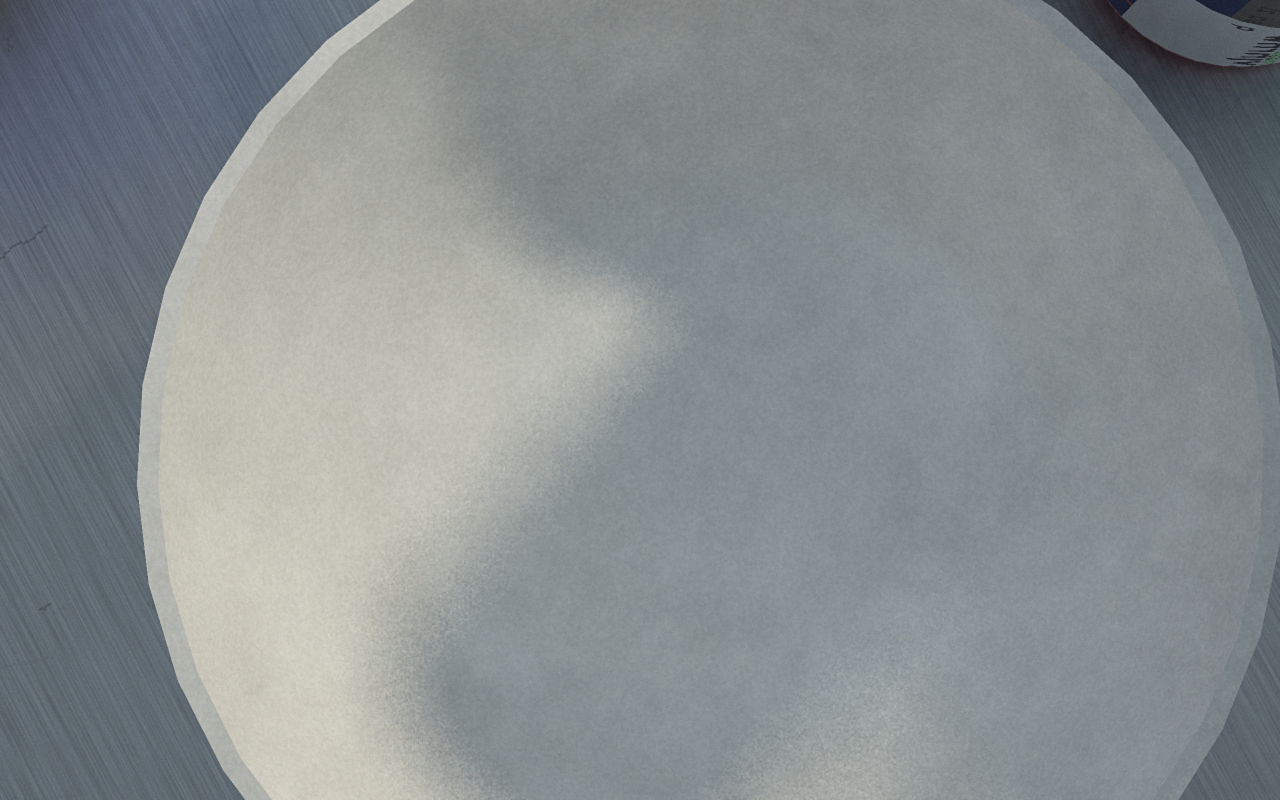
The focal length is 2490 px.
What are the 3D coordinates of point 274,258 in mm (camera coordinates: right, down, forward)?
(-55, -21, 372)

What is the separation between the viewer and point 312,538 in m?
0.384

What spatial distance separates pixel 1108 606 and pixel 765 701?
0.188 feet

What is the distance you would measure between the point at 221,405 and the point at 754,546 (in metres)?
0.089

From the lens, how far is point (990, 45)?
36.8cm

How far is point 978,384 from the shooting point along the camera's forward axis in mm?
399

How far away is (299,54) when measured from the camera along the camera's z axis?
1.339 feet

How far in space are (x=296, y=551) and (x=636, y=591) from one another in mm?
56

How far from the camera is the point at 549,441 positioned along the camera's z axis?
1.316 ft

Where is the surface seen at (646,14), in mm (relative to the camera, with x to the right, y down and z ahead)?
(1, -59, 378)

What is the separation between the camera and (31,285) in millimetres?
406

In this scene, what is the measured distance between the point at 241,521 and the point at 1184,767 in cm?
14.2

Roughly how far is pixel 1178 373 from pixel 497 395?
10.8 cm

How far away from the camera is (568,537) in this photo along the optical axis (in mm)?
400

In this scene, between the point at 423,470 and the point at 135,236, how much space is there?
61 millimetres

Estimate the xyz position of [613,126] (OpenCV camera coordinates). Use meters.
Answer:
(-0.004, -0.043, 0.393)

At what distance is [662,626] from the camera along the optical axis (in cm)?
40.0

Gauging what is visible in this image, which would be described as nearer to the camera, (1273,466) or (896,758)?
(1273,466)

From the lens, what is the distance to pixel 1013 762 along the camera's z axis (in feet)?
1.240

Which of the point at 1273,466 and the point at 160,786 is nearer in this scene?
the point at 1273,466
